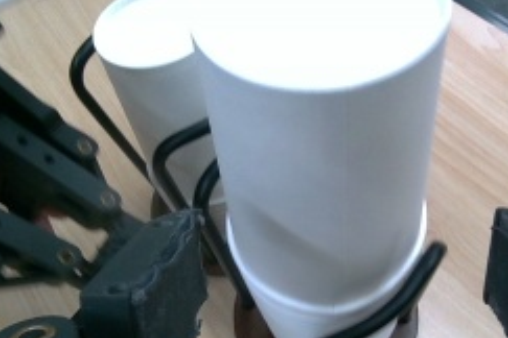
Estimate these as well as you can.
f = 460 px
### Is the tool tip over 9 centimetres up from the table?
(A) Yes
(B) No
(A)

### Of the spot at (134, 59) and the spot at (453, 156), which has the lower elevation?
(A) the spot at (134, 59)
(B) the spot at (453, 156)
(B)

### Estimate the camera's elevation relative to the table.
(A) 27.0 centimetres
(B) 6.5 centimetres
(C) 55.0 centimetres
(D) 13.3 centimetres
(A)

